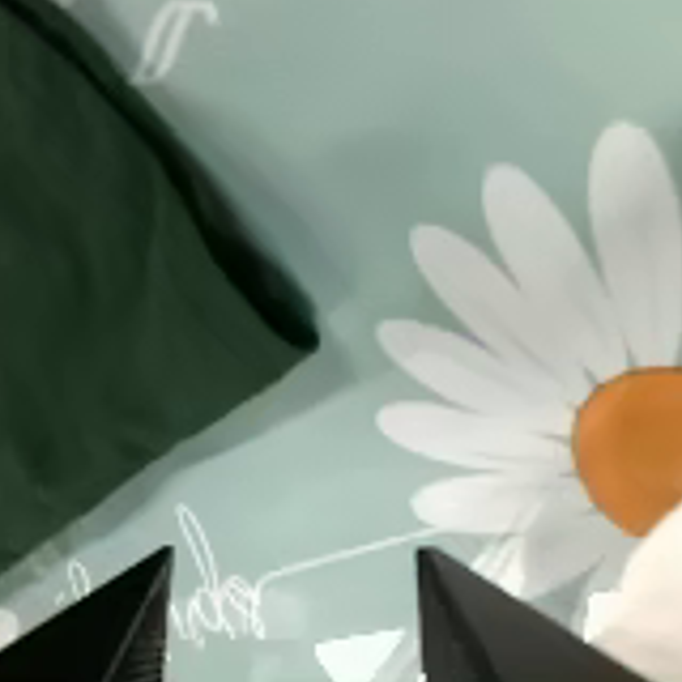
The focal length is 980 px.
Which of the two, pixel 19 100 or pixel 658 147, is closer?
pixel 658 147

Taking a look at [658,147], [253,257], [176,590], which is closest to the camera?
[658,147]

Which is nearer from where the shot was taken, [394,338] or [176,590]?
[394,338]

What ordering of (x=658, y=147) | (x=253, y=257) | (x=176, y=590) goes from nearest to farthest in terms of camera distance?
(x=658, y=147) → (x=253, y=257) → (x=176, y=590)

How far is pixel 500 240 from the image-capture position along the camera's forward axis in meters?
0.190

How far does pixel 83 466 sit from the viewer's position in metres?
0.291

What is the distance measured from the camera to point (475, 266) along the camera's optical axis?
7.69 inches

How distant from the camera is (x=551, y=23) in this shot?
0.168 meters

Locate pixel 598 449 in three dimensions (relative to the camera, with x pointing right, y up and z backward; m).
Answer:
(0.051, -0.022, -0.196)

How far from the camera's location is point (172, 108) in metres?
0.217

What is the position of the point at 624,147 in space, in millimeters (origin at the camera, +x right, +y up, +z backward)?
(48, 33, -171)

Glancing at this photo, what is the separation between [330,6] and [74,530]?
0.652 feet

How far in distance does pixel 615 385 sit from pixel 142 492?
0.152 meters

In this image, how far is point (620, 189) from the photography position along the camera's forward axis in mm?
174

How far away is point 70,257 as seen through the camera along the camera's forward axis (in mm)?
255

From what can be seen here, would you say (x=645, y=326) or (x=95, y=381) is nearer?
(x=645, y=326)

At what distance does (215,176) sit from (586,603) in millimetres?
126

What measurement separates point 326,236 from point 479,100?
0.047 metres

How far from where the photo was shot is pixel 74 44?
0.220m

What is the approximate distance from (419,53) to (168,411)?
119mm

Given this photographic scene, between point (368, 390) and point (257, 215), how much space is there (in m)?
0.047

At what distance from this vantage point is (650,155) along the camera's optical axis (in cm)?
16.9

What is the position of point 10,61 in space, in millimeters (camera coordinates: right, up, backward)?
(-79, 67, -232)
